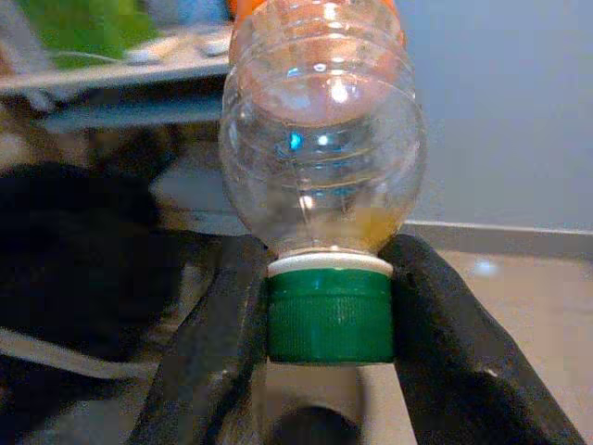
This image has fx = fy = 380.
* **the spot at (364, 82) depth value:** 9.2 cm.
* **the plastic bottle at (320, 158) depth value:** 8.7 cm.
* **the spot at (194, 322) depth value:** 6.4 cm.
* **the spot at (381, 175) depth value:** 9.0 cm.
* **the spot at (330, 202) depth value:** 8.6 cm.
